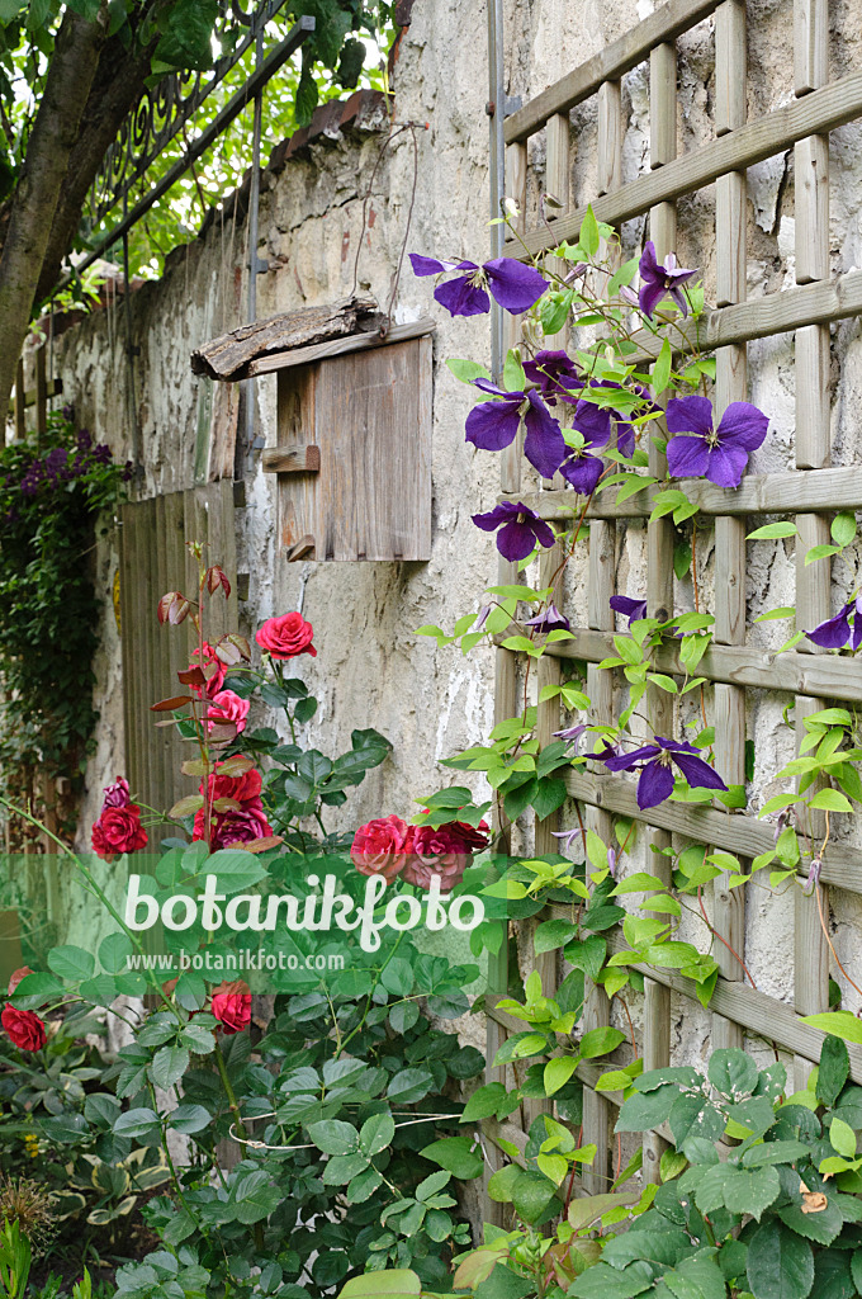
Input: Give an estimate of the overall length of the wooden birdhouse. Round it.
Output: approximately 0.4 metres
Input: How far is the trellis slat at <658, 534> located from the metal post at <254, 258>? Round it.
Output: approximately 1.3 metres
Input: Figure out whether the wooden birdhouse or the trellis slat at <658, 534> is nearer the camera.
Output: the trellis slat
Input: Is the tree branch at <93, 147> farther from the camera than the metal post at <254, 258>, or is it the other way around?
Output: the tree branch
